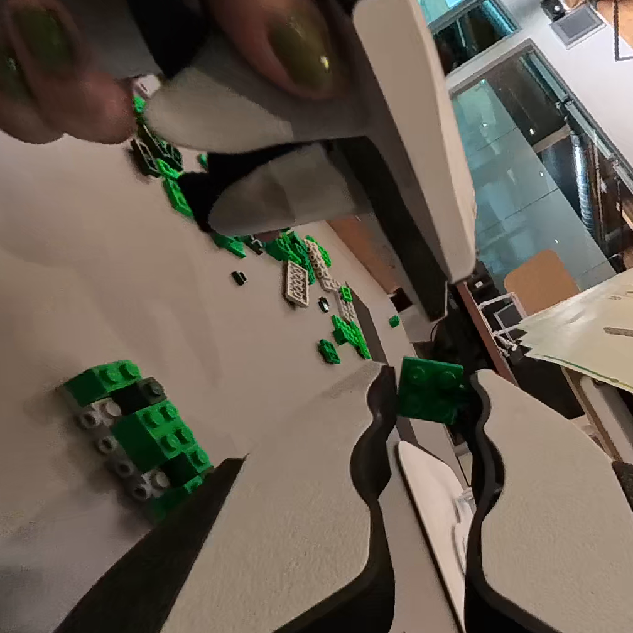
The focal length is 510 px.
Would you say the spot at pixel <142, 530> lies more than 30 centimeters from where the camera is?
No
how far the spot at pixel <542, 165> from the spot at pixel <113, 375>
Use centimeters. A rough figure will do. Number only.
542
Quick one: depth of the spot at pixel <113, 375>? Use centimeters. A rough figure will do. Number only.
16
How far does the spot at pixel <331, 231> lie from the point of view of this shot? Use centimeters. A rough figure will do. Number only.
59
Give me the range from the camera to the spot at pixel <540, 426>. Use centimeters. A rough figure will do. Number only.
9
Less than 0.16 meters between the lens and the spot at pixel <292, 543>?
Yes
